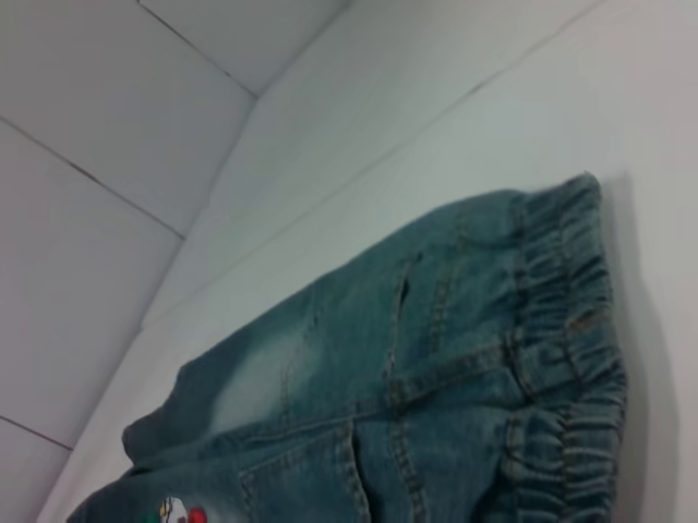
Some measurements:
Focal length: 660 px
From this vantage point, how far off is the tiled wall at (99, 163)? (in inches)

43.0 in

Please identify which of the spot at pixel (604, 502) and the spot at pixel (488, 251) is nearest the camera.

the spot at pixel (604, 502)

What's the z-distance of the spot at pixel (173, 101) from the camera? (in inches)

47.9 in

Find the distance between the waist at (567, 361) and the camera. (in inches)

11.3 in

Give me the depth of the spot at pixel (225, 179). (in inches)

46.4 in

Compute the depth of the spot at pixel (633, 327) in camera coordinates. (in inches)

11.1 in

